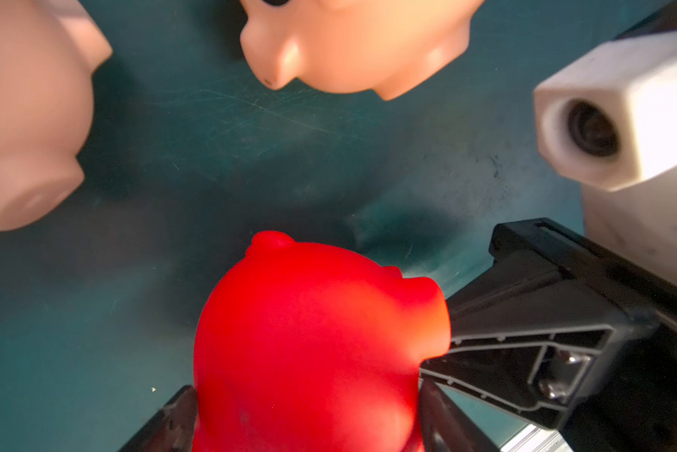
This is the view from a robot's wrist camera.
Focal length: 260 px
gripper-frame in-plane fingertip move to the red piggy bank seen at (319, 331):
Right: 0.4 centimeters; up: 1.9 centimeters.
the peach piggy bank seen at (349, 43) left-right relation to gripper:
Right.
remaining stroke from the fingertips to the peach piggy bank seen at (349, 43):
3.6 centimeters.
